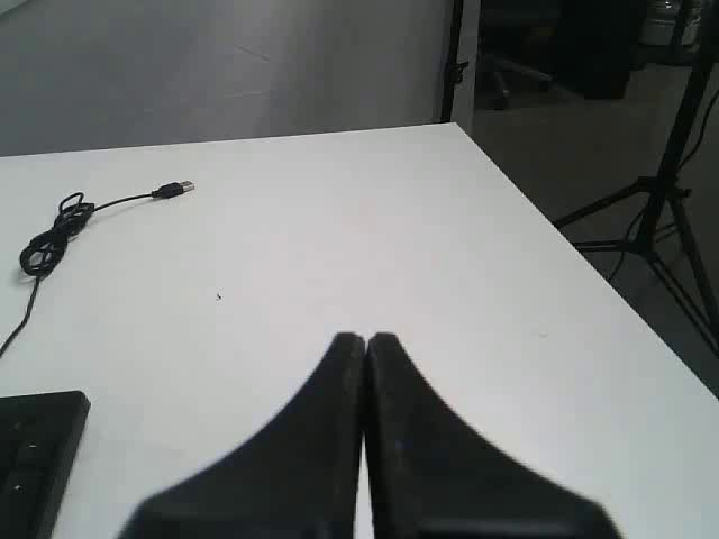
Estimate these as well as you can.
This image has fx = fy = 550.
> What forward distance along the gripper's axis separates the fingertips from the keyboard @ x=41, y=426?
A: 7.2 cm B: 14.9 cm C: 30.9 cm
B
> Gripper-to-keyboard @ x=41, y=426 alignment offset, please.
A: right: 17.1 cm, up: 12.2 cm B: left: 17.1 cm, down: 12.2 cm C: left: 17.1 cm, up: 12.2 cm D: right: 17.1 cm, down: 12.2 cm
B
